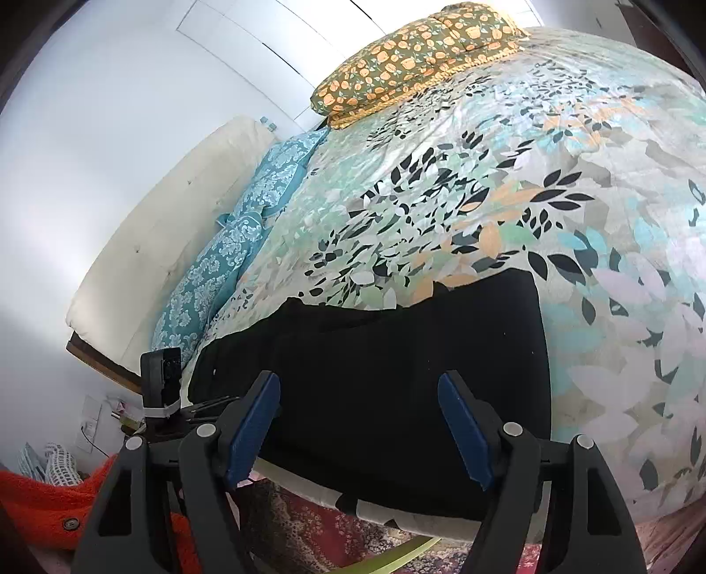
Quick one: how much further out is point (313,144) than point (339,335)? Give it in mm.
907
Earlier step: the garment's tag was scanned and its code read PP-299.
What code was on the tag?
PP-299
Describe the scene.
A bed with a leaf-patterned sheet has a black cloth lying near its edge, with patterned pillows further back. A cream padded headboard stands against a white wall on the left. Two dark gripper fingers with blue pads reach in from the bottom.
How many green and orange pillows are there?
There is one green and orange pillow, at the far side of the bed.
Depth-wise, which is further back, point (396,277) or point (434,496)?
point (396,277)
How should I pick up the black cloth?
Pinch it gently by an edge or corner and lift slowly so it doesn't bunch up or drag the bedding.
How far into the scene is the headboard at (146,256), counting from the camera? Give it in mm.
850
